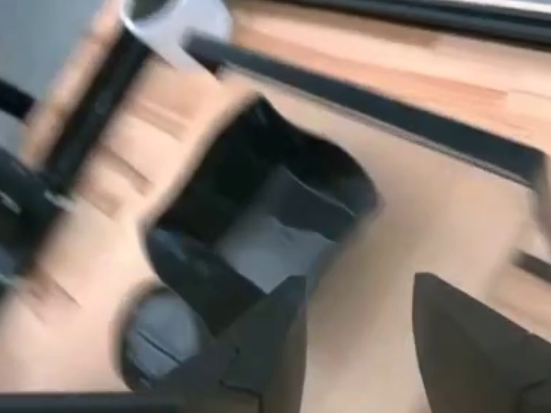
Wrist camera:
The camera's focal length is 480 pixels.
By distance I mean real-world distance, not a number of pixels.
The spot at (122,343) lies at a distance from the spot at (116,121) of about 42 centimetres.
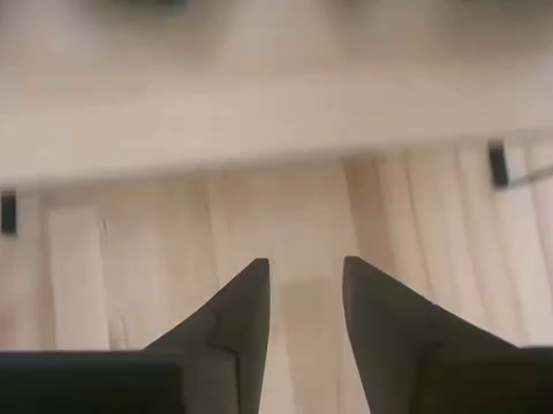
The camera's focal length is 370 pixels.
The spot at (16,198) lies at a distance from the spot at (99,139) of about 21 centimetres.
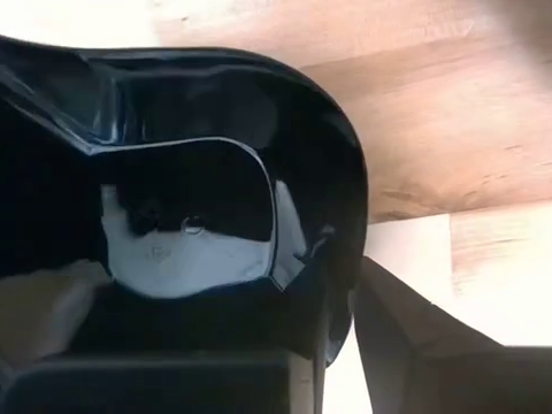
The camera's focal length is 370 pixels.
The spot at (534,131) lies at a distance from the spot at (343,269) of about 6 centimetres.
